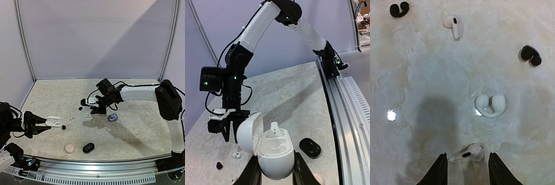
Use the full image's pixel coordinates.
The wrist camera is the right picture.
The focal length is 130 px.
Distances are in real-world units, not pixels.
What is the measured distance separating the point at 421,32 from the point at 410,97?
76 mm

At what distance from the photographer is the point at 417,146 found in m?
0.118

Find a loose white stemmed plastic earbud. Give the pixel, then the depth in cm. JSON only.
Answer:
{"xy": [469, 152], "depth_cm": 11.1}

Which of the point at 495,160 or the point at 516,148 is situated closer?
the point at 495,160

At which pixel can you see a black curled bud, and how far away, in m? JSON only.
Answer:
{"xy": [530, 55], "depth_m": 0.125}

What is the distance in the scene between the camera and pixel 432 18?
5.64 inches

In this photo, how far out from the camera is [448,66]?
0.435 feet

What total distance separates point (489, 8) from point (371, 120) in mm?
201

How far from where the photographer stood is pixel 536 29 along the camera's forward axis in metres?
0.144

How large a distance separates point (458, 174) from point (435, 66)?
0.369 ft

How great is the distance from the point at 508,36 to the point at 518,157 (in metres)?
0.137

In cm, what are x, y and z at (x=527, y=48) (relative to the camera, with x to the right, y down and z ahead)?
(7.2, -5.0, 12.8)

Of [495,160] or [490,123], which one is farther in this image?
[490,123]

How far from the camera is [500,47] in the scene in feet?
0.451

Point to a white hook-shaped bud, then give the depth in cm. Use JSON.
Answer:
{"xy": [498, 103], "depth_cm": 12.6}

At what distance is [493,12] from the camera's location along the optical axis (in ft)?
0.481

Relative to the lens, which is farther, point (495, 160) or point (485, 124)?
point (485, 124)

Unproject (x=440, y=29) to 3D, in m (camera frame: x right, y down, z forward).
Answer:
(-0.026, -0.074, 0.140)

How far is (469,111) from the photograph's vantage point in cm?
12.5

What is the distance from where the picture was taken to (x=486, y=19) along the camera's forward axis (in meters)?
0.144
